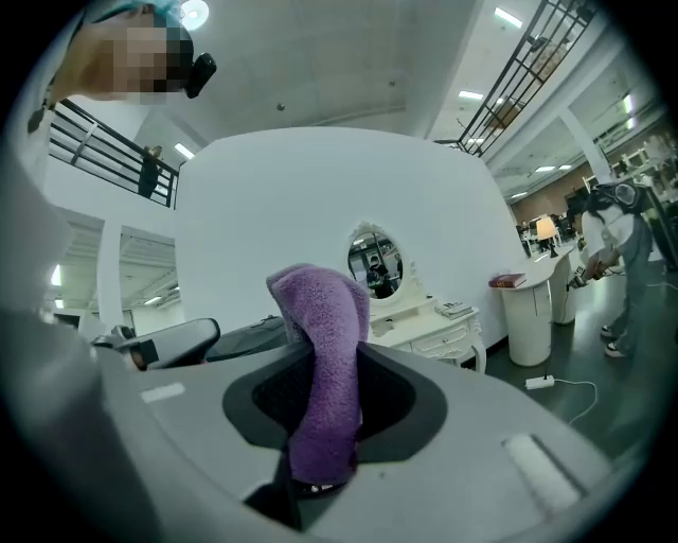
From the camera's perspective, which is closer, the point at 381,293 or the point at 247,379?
the point at 247,379

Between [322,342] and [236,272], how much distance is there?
171.9cm

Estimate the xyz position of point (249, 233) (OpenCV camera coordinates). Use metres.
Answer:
(-0.906, -0.336, 1.495)

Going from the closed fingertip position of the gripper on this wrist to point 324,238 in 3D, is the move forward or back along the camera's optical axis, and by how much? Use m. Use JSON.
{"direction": "forward", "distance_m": 1.298}

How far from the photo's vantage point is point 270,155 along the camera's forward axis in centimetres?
157.3

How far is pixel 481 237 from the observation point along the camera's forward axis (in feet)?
4.21

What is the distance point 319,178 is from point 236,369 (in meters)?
1.70

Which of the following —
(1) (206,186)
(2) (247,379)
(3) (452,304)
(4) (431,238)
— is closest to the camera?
(2) (247,379)

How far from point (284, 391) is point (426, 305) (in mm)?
1345

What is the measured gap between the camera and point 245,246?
1.49 m

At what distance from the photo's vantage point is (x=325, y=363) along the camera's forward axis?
0.09 meters

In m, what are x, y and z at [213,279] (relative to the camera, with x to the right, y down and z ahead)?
(-1.369, 0.140, 1.494)

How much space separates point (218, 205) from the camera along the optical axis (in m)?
1.57

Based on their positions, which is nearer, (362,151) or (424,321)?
(424,321)

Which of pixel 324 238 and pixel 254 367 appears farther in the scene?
pixel 324 238

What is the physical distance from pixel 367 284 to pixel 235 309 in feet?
4.36

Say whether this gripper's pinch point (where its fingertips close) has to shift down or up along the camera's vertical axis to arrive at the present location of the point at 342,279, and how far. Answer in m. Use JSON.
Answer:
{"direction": "up", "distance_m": 0.044}

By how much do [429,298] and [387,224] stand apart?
73.4 centimetres

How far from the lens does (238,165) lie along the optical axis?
5.262 ft

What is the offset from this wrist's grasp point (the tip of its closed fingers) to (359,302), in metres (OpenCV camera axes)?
(0.022, -0.027, 0.005)

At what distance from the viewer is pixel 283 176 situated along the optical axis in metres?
1.52

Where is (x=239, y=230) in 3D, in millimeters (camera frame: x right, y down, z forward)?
(-1034, -380, 1510)

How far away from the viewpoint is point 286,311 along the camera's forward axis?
0.367ft

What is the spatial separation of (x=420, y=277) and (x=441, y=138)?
5129mm

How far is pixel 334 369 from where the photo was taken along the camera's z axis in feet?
0.29

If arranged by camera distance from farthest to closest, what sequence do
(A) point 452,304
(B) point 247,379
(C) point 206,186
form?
(C) point 206,186, (A) point 452,304, (B) point 247,379

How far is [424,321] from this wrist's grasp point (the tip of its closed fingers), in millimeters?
1170
